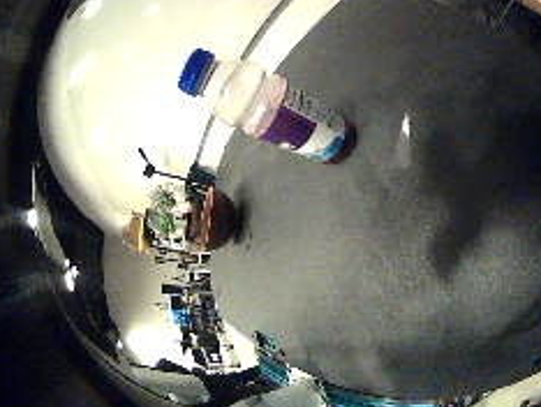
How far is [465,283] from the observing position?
0.073 m

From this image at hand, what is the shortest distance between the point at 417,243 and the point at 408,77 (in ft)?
0.610

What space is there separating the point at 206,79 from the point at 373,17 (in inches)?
13.83

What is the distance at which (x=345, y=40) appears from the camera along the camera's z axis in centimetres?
23.3

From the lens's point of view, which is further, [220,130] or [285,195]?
[220,130]

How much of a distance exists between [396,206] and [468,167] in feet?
0.243

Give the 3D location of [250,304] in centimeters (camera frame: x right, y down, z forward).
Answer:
(-5.9, 23.0, 40.2)

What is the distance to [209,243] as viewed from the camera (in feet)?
1.559

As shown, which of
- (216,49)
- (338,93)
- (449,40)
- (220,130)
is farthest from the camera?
(220,130)

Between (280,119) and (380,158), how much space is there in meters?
0.111

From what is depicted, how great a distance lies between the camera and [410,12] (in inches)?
3.93

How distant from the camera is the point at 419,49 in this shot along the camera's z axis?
0.101 m

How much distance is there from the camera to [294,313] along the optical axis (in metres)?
0.254

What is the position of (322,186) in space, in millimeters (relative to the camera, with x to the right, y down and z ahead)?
(70, -23, 233)

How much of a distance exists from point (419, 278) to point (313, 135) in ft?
0.548

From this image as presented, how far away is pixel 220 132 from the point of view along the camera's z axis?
99.6 centimetres

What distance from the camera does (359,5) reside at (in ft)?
0.688

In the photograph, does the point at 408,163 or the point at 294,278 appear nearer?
the point at 408,163

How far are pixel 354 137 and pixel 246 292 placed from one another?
0.418 metres

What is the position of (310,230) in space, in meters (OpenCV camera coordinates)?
(0.054, 0.038, 0.243)

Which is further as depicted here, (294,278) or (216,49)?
(216,49)

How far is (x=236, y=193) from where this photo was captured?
0.600 meters

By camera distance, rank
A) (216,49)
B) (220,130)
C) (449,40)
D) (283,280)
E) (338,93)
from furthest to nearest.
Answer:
(220,130) > (216,49) > (283,280) > (338,93) > (449,40)
